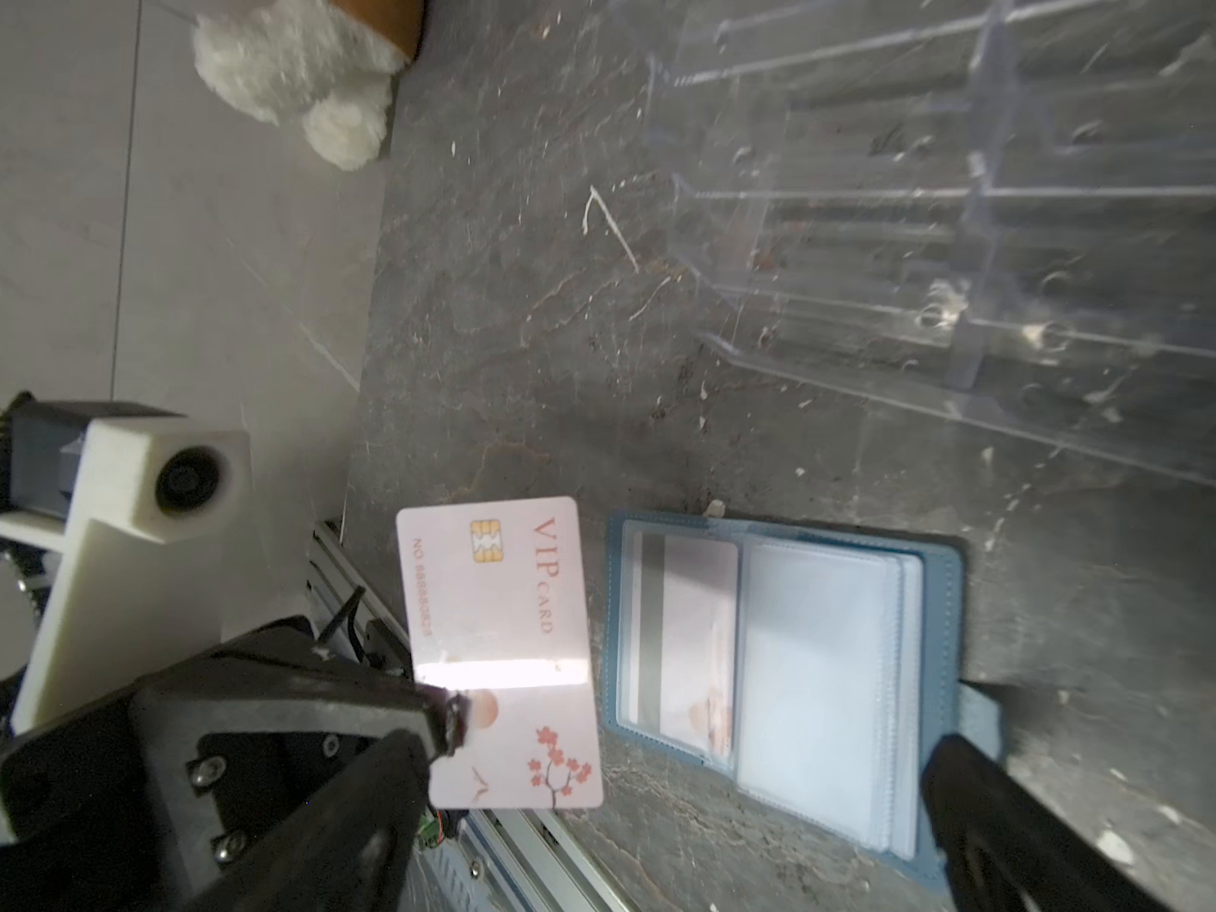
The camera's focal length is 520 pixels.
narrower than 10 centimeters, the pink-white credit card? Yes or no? Yes
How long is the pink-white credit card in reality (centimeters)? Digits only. 8.6
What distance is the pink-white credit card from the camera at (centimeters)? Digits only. 14.9
